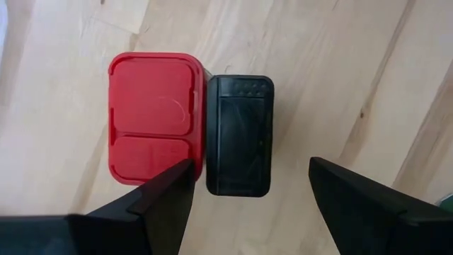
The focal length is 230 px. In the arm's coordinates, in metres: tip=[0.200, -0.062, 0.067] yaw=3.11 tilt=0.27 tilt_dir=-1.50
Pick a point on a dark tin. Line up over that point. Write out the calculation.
Dark tin: pixel (240, 134)
Where the gripper would land: (249, 169)
Gap right in the picture ≈ -0.005 m
Gap up in the picture ≈ 0.017 m
Picture right, in the arm's axes = (cos(yaw), sin(yaw)) = (cos(3.11), sin(3.11)) = (-1.000, 0.032)
Picture up, in the arm's axes = (-sin(yaw), cos(yaw)) = (-0.032, -1.000)
Move = gap right × picture right + gap up × picture up = -0.005 × (-1.000, 0.032) + 0.017 × (-0.032, -1.000) = (0.004, -0.017) m
New position = tip + move = (0.200, -0.062) + (0.004, -0.017) = (0.204, -0.079) m
Distance to move = √(0.004² + (-0.017)²) = 0.017 m
Lined up to begin with (within 0.02 m)? 0.017 < 0.02, so yes
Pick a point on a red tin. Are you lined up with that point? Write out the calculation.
Red tin: pixel (154, 117)
Where the gripper would land: (249, 169)
Gap right in the picture ≈ -0.044 m
Gap up in the picture ≈ 0.025 m
Picture right, in the arm's axes = (cos(yaw), sin(yaw)) = (cos(3.11), sin(3.11)) = (-1.000, 0.032)
Picture up, in the arm's axes = (-sin(yaw), cos(yaw)) = (-0.032, -1.000)
Move = gap right × picture right + gap up × picture up = -0.044 × (-1.000, 0.032) + 0.025 × (-0.032, -1.000) = (0.043, -0.026) m
New position = tip + move = (0.200, -0.062) + (0.043, -0.026) = (0.243, -0.088) m
Distance to move = √(0.043² + (-0.026)²) = 0.050 m
Lined up (within 0.02 m)? 0.050 ≥ 0.02, so no
